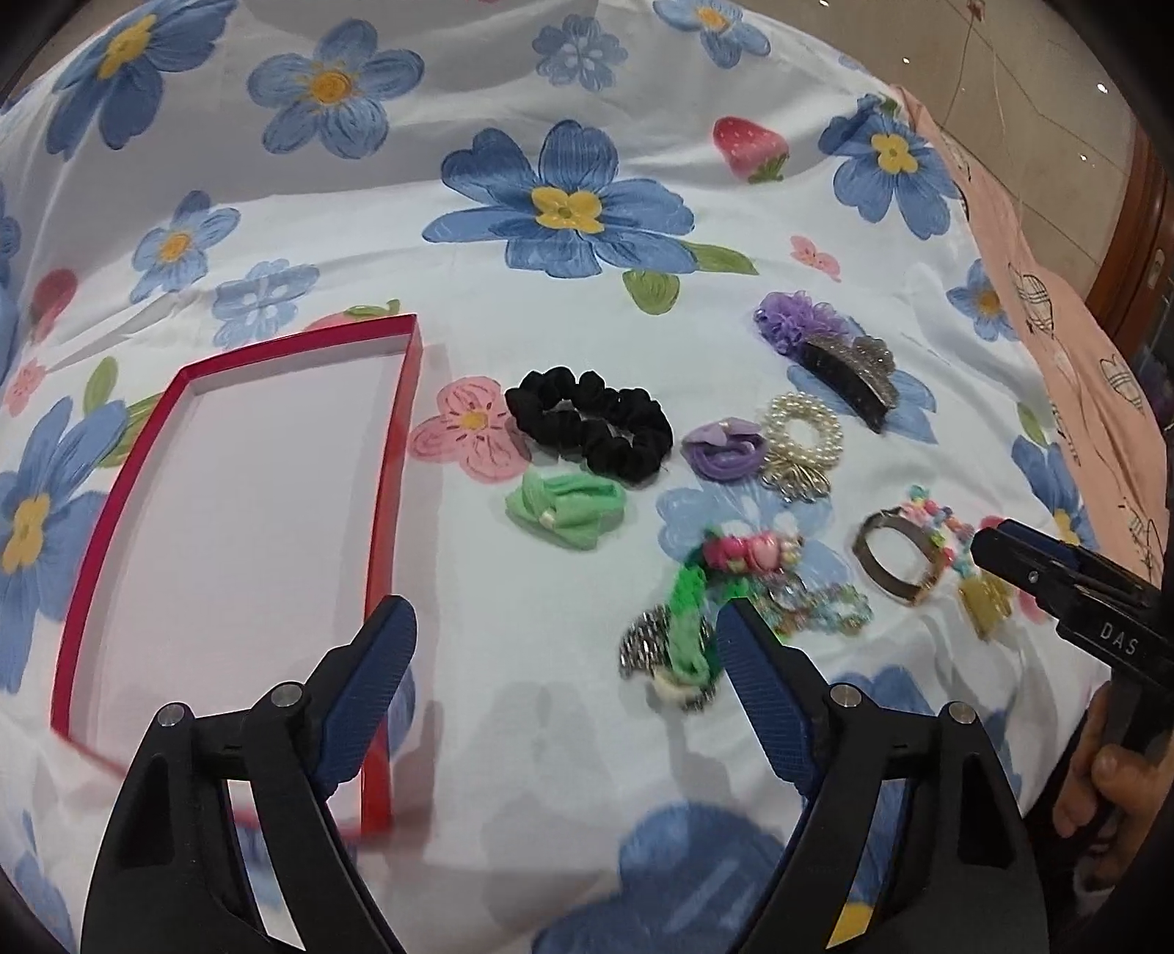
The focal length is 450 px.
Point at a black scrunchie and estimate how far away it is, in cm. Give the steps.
Position in the image: (587, 422)
Opposite edges: (506, 392), (671, 450)
Span in pixels = sqrt((671 - 506)**2 + (450 - 392)**2) = 175 px
Actual span ~ 9.3 cm
Distance from the camera = focal length * actual span / span in pixels = 450 * 9.3 / 175 = 23.9 cm
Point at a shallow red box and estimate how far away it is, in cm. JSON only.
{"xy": [392, 470], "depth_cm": 20.8}
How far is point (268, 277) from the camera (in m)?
0.31
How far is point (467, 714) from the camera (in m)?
0.15
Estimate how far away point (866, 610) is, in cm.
18.7
